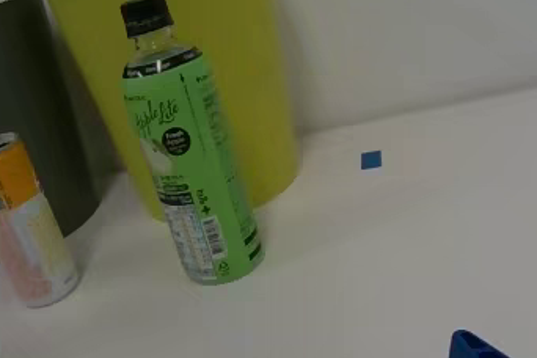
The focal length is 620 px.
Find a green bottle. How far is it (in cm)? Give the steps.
Pixel: (173, 104)
Edge pixels: (144, 151), (225, 127)
Size in the image = sqrt((225 - 144)**2 + (151 - 127)**2) = 84 px
Actual size ~ 5.8 cm
Distance from the camera = focal length * actual size / size in the image = 620 * 5.8 / 84 = 42.8 cm
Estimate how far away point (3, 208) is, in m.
0.457
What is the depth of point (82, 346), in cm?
43.1
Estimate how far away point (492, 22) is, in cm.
61.8
